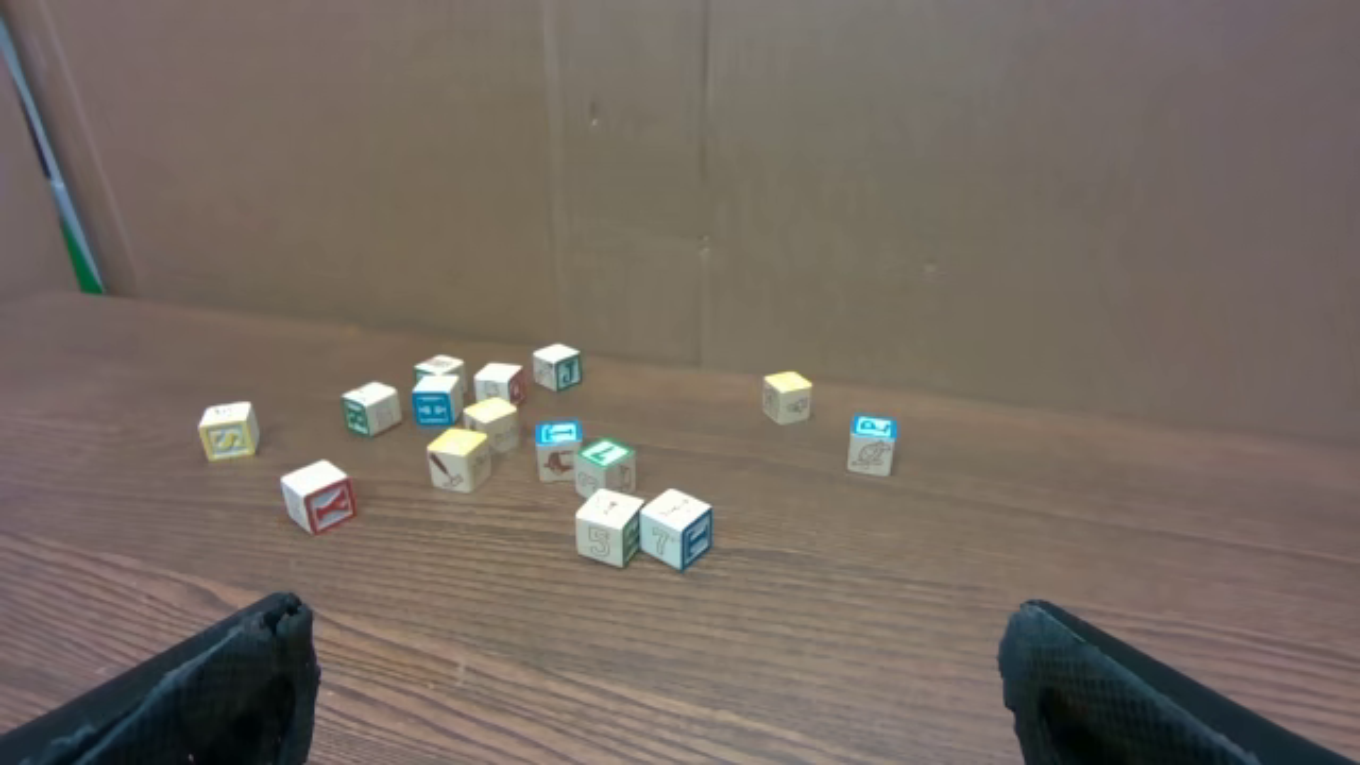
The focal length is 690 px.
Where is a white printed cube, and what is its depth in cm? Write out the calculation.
Location: (606, 517)
Opposite edges: (604, 562), (611, 491)
Size in the image = √((611 - 604)² + (562 - 491)²) = 71 px
Physical size ≈ 4.1 cm
Distance from the camera = focal length · physical size / size in the image = 690 · 4.1 / 71 = 39.8 cm
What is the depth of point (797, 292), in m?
0.609
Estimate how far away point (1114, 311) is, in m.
0.540
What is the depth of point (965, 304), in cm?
57.0
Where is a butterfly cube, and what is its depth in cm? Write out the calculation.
Location: (319, 487)
Opposite edges: (307, 466), (330, 525)
Size in the image = √((330 - 307)² + (525 - 466)²) = 63 px
Physical size ≈ 4.0 cm
Distance from the camera = focal length · physical size / size in the image = 690 · 4.0 / 63 = 43.8 cm
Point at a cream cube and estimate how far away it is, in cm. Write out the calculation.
Location: (228, 432)
Opposite edges: (224, 404), (232, 456)
Size in the image = √((232 - 224)² + (456 - 404)²) = 53 px
Physical size ≈ 3.9 cm
Distance from the camera = focal length · physical size / size in the image = 690 · 3.9 / 53 = 50.8 cm
